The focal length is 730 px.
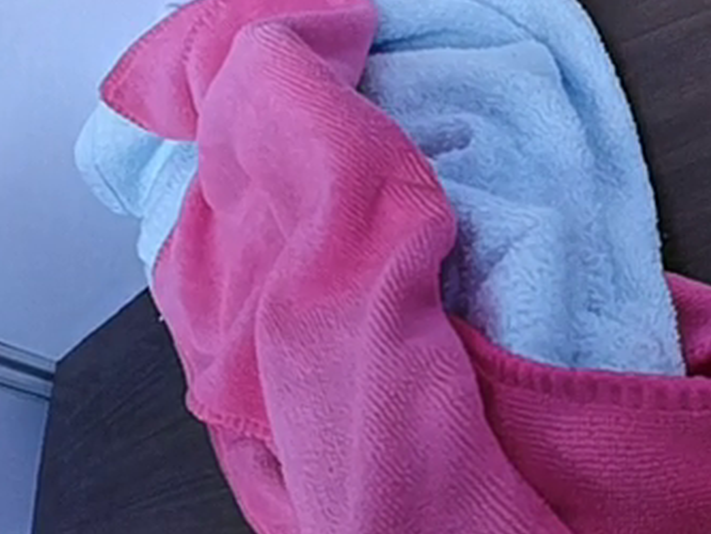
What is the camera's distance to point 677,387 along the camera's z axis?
10.8cm

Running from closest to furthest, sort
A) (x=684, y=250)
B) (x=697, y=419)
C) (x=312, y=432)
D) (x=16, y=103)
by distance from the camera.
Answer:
(x=697, y=419)
(x=312, y=432)
(x=684, y=250)
(x=16, y=103)

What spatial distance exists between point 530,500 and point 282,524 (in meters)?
0.161

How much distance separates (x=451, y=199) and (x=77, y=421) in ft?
1.289

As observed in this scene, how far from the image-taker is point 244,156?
190mm

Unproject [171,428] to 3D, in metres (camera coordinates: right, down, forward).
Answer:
(-0.095, 0.080, 0.358)

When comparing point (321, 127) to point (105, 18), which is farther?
point (105, 18)

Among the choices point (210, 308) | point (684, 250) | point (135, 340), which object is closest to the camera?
point (684, 250)

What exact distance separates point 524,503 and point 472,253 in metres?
0.065

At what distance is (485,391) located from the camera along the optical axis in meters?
0.127

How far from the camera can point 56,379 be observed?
0.545m

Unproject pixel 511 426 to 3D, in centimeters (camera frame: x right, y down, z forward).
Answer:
(2.7, 2.8, 12.2)

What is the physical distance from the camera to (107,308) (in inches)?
19.22

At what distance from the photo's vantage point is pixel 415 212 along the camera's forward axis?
164 mm

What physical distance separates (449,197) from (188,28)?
0.126 metres

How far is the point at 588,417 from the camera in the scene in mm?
113

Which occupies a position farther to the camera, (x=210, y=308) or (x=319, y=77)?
(x=210, y=308)

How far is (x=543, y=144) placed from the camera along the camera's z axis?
0.191 metres

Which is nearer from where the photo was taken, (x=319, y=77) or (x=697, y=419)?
(x=697, y=419)

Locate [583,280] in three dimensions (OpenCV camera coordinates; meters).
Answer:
(0.049, 0.003, 0.149)

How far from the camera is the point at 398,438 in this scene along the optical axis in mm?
125

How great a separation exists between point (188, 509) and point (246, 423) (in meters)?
0.116

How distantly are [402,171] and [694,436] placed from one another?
8.7cm
